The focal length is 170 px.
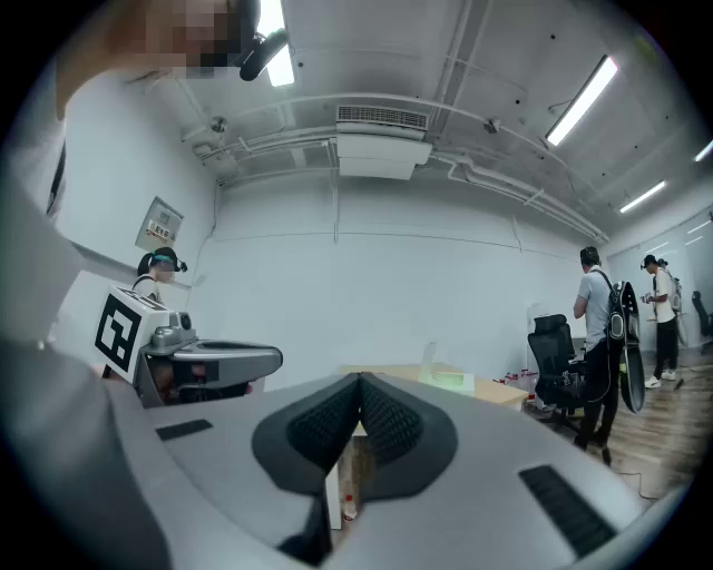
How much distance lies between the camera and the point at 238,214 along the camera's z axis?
74.36 inches

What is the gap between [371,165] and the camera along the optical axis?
5.437ft

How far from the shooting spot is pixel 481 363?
1542 mm

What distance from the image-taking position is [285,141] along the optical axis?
1498 mm

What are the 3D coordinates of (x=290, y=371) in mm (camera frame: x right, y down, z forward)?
(-690, 828, 1512)

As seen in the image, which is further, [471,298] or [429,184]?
[429,184]

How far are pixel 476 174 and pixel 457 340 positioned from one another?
76.73 inches

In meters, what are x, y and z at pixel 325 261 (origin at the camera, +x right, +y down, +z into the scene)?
(-0.358, -0.290, 1.758)

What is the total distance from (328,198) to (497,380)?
2996 mm

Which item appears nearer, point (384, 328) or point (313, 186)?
point (384, 328)

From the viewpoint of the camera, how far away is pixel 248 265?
5.715 feet

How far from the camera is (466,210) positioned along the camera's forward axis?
77.43 inches

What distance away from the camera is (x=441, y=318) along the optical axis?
1.65 meters

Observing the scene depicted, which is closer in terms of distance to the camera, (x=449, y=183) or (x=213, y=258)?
(x=213, y=258)

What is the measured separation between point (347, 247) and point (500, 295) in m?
1.94

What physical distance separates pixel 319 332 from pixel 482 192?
3.06 meters

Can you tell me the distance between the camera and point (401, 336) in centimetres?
160.3

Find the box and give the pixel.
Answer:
(451,382)
